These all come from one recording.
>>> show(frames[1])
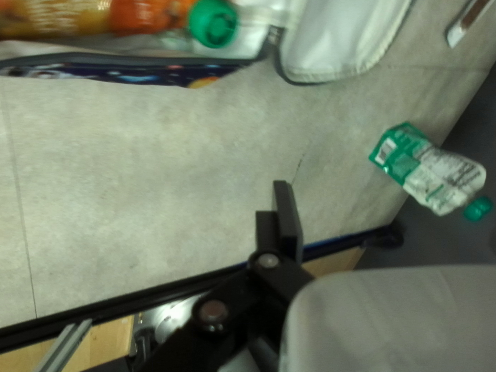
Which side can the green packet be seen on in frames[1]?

right

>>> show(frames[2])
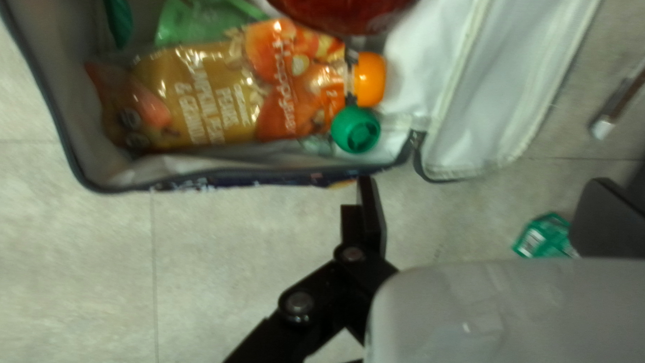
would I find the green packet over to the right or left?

left

